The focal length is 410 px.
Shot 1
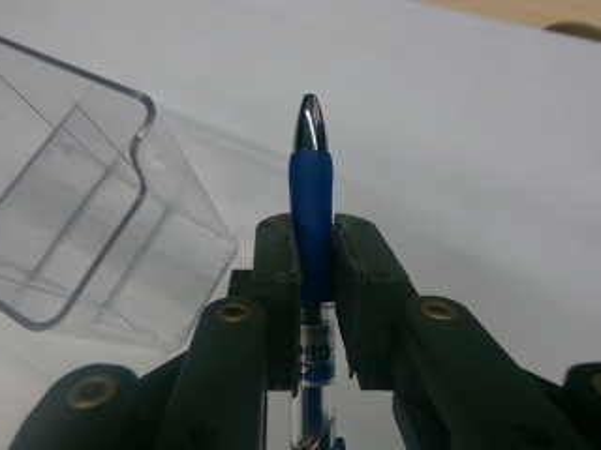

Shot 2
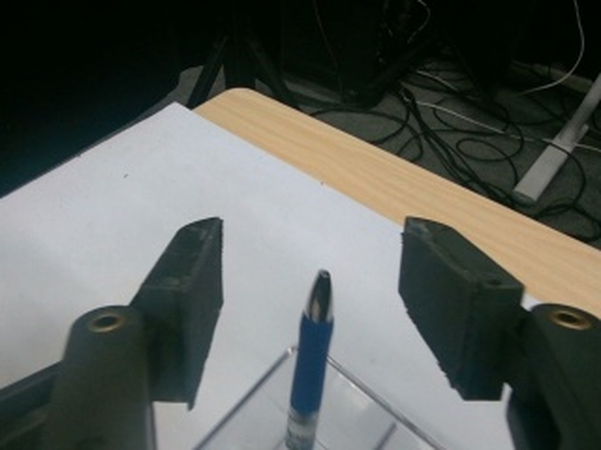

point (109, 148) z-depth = 38cm
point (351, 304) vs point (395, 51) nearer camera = point (351, 304)
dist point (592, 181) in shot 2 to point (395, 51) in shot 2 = 81cm
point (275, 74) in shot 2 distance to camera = 135cm
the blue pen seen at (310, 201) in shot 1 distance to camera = 9cm
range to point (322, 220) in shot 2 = 33cm
